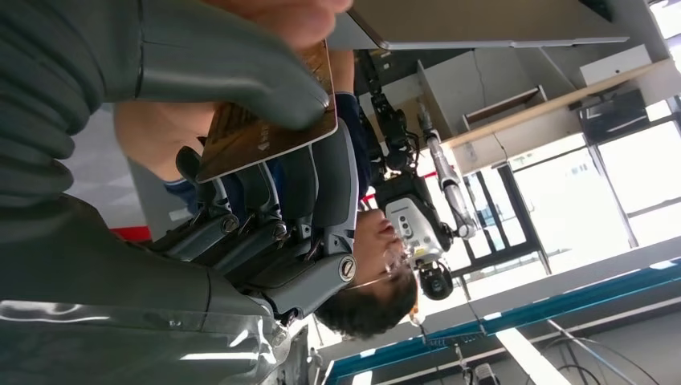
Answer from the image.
Operator: In this picture, how far from the camera is the spot at pixel (377,164), in centimetres? Leave out the unit.
Robot: 216.9
Operator: How far into the scene is the spot at pixel (378,34), counting from the camera, in centimetres? Leave out the unit.
Robot: 21.6
Operator: What's the range from the camera to the spot at pixel (409,45), in centimetres? Leave out the unit.
Robot: 22.3
